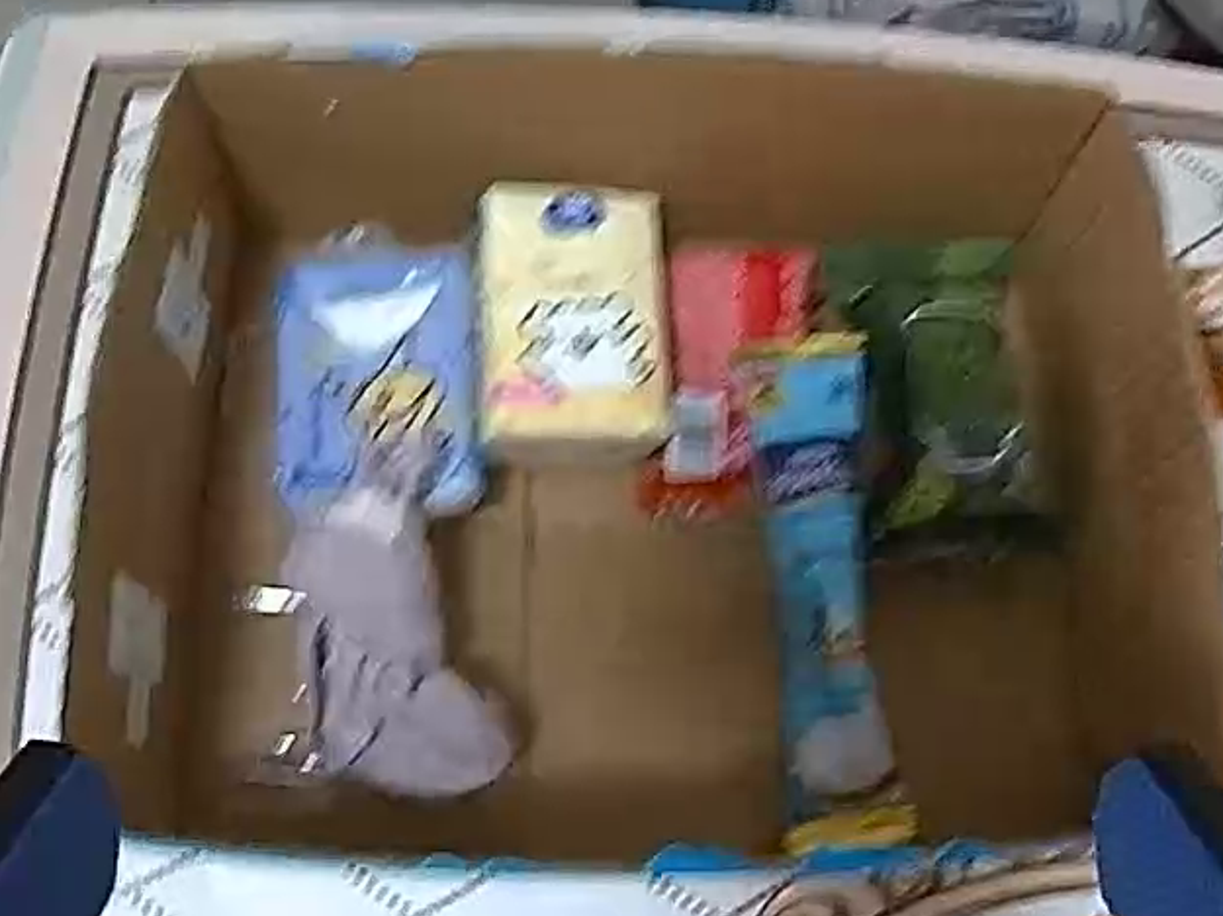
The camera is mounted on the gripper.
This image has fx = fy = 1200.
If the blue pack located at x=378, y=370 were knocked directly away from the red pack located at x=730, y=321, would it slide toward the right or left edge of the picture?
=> Left
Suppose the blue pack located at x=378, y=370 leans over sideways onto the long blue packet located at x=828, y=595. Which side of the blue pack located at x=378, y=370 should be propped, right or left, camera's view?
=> Right
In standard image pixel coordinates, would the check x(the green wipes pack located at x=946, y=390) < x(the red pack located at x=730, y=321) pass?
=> No
